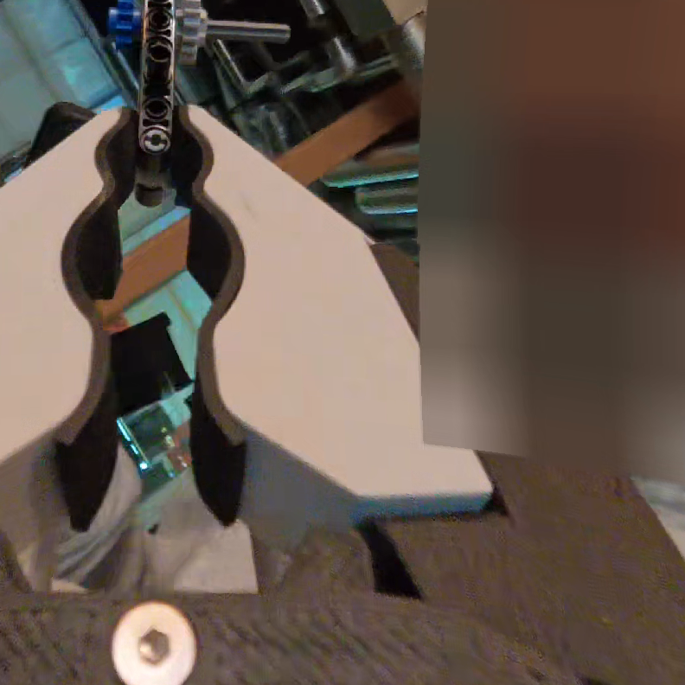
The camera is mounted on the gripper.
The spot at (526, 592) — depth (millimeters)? Roughly 69 millimeters from the viewpoint.
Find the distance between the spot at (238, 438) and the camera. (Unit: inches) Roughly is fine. 3 inches, roughly.
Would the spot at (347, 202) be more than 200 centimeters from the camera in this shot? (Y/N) Y
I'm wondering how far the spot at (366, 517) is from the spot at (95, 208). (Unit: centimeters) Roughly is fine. approx 5 centimeters
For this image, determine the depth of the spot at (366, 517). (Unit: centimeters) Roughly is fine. The spot at (366, 517) sits about 7 centimeters away.
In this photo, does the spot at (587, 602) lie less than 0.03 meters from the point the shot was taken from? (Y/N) N
